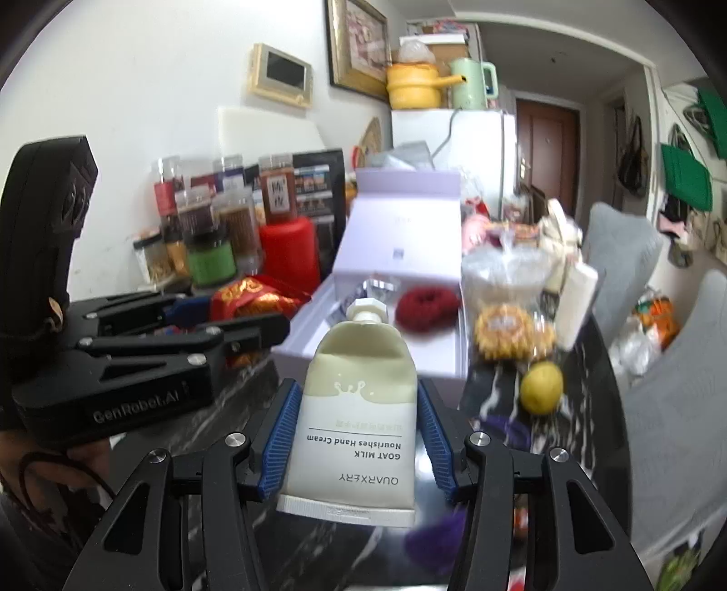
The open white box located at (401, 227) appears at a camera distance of 51.0 cm.
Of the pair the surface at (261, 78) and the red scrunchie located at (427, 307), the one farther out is the surface at (261, 78).
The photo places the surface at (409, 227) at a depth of 50.6 cm.
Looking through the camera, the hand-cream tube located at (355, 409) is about 10.6 cm away.
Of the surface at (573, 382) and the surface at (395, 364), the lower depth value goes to the surface at (395, 364).
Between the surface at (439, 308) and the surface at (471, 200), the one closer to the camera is the surface at (439, 308).
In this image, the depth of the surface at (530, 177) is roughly 291.7 cm.
